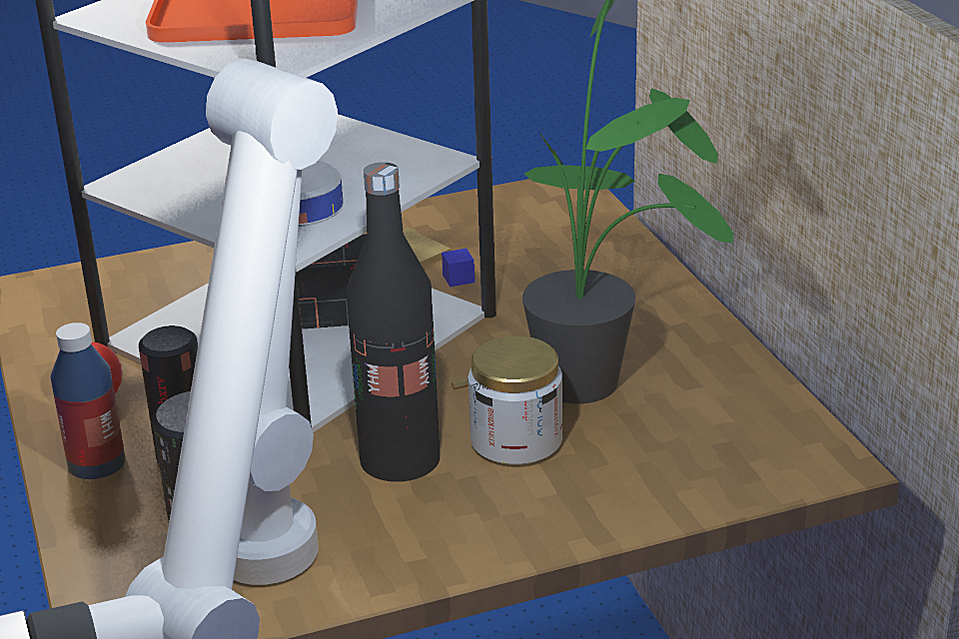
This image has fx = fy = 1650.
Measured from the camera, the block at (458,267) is 6.0 ft away.
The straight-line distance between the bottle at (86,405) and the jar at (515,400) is 1.3 ft.
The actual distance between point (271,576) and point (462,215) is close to 2.3 ft.
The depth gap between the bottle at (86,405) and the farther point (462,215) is 1.6 ft.
